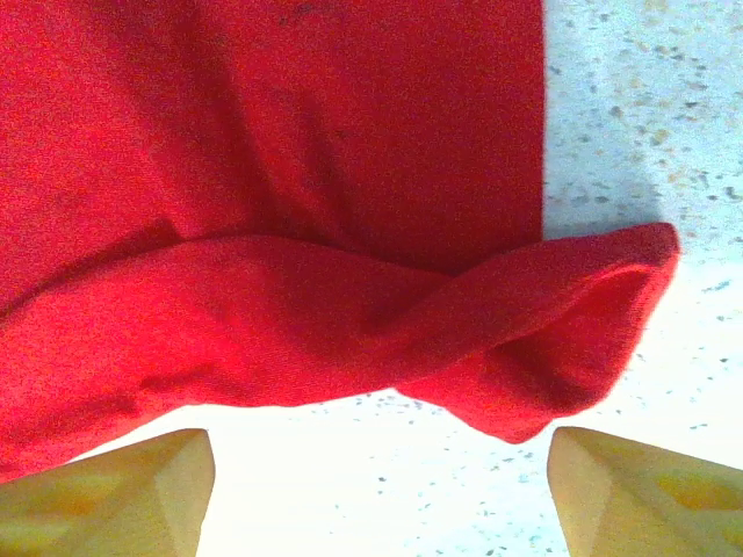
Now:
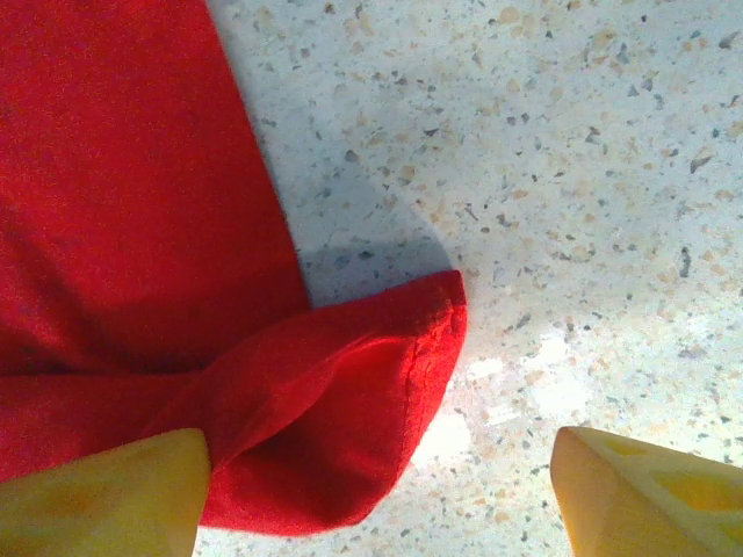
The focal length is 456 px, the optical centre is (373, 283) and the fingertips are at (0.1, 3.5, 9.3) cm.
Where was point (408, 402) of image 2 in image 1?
[635, 327]
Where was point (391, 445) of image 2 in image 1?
[612, 361]
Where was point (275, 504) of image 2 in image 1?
[508, 392]
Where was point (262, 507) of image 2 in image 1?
[497, 393]
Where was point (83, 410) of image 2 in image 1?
[349, 282]
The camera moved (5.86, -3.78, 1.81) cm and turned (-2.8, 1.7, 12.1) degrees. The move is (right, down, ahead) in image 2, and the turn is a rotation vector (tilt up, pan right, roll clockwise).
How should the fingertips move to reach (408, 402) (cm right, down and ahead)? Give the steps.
Match in image 1: (635, 327)
Lens distortion: small
Without the rotation = (635, 327) rotated by (2.8, -1.7, -12.1) degrees = (618, 251)
Shift in x = 618 - 408 = 210 px
Pixels from centre = 618 - 373 = 245 px
Depth = (focal length × move right - pixels from centre × move ahead) / shift = (456 × 5.86 - 245 × 1.81) / 210 = (2672.16 - 443.45) / 210 = 2228.71 / 210 = 10.6 cm
Right of the camera = (x - centre x) × depth / focal length = (408 - 373) × 10.6 / 456 = 0.8 cm
Down from the camera = (y - centre y) × depth / focal length = (402 - 283) × 10.6 / 456 = 2.8 cm
From the fingertips = (right, down, depth) - fingertips = (0.8, 2.8, 10.6) - (0.1, 3.5, 9.3) = (0.7, -0.7, 1.3) cm
Between the fingers? maybe
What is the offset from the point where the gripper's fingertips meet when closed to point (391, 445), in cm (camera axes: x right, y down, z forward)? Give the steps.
Match in image 1: (612, 361)
Lens distortion: small
Without the rotation = (612, 361) rotated by (2.8, -1.7, -12.1) degrees = (603, 288)
Shift in x = 603 - 391 = 212 px
Pixels from centre = 603 - 373 = 230 px
Depth = (focal length × move right - pixels from centre × move ahead) / shift = (456 × 5.86 - 230 × 1.81) / 212 = (2672.16 - 416.3) / 212 = 2255.86 / 212 = 10.6 cm
Right of the camera = (x - centre x) × depth / focal length = (391 - 373) × 10.6 / 456 = 0.4 cm
Down from the camera = (y - centre y) × depth / focal length = (445 - 283) × 10.6 / 456 = 3.8 cm
From the fingertips = (right, down, depth) - fingertips = (0.4, 3.8, 10.6) - (0.1, 3.5, 9.3) = (0.3, 0.3, 1.3) cm
Between the fingers? maybe
